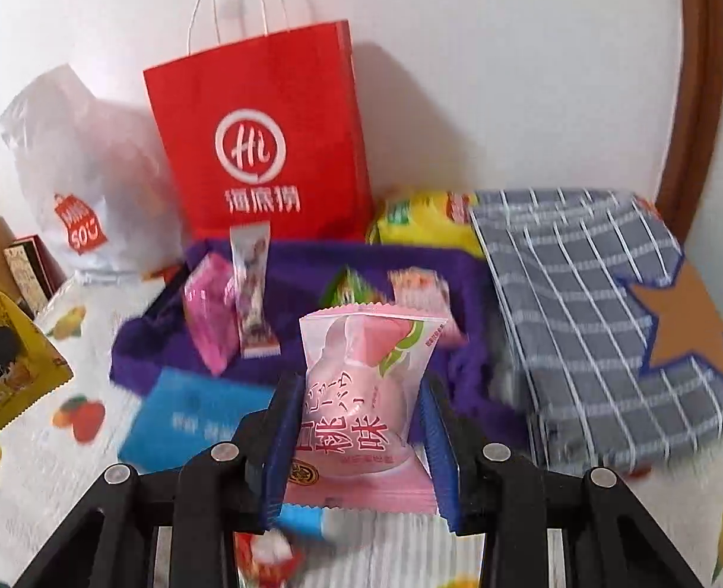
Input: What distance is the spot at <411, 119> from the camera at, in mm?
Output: The camera is 419 mm from the spot at <411, 119>.
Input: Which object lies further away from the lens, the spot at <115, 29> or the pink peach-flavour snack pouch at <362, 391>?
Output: The spot at <115, 29>, I'd say.
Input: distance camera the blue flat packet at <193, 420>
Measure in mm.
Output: I'd estimate 213 mm.
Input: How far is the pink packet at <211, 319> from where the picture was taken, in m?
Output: About 0.318 m.
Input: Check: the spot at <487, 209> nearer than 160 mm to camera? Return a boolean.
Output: false
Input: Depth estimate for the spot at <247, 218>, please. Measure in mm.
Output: About 414 mm.
